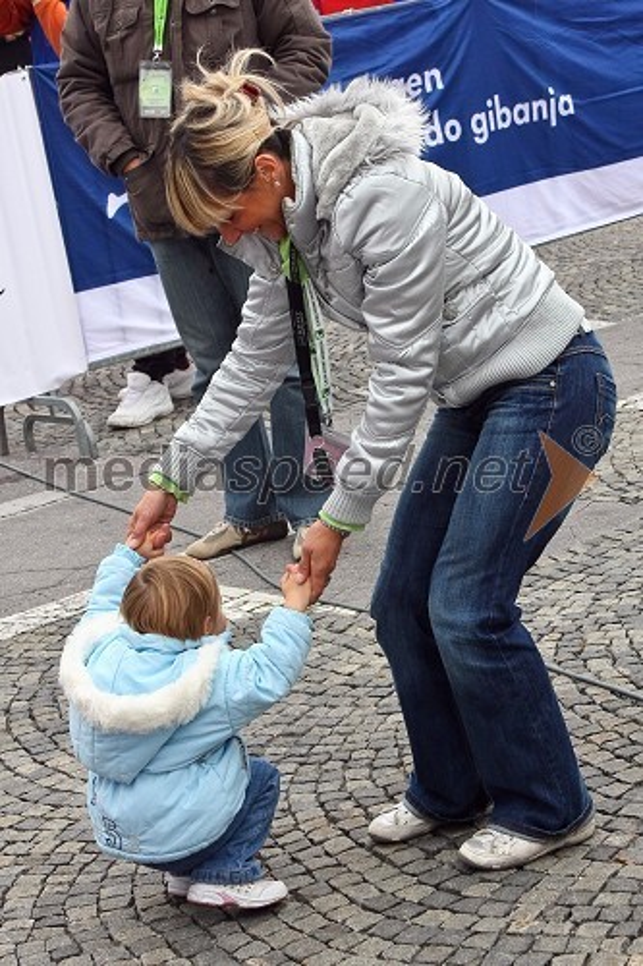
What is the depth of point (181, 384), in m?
13.676
